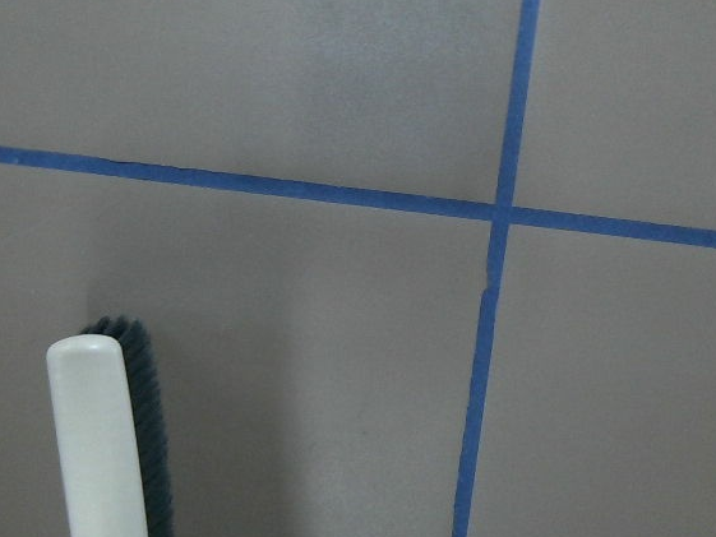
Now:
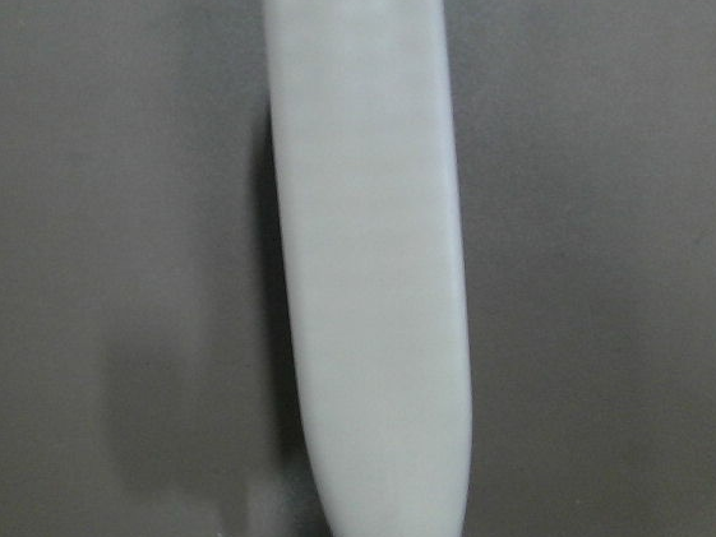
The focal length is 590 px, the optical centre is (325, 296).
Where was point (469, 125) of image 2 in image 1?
[189, 390]
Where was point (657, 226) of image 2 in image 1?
[290, 440]
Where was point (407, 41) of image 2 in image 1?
[108, 404]
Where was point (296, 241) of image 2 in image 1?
[65, 490]
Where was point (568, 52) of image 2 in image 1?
[239, 351]
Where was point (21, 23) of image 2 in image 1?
out of view
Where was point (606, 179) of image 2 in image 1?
[262, 416]
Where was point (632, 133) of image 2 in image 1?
[274, 392]
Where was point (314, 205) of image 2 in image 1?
[71, 476]
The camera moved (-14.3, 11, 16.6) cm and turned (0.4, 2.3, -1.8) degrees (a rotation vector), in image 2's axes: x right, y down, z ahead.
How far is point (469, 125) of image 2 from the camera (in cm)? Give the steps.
Match in image 1: (189, 390)
Lens distortion: small
Without the rotation = (189, 390) rotated by (-0.4, -2.3, 1.8) degrees = (161, 390)
Parallax in x = 161 − 469 = -308 px
Pixels from centre = 161 − 325 = -164 px
Depth = (focal length × move right − pixels from centre × move ahead) / parallax = (590 × (-14.3) − (-164) × 16.6) / (-308) = (-8437 − (-2722.4)) / (-308) = -5714.6 / (-308) = 18.6 cm
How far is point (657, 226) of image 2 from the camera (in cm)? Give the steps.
Match in image 1: (290, 440)
Lens distortion: small
Without the rotation = (290, 440) rotated by (-0.4, -2.3, 1.8) degrees = (261, 443)
Parallax in x = 261 − 657 = -396 px
Pixels from centre = 261 − 325 = -64 px
Depth = (focal length × move right − pixels from centre × move ahead) / parallax = (590 × (-14.3) − (-64) × 16.6) / (-396) = (-8437 − (-1062.4)) / (-396) = -7374.6 / (-396) = 18.6 cm
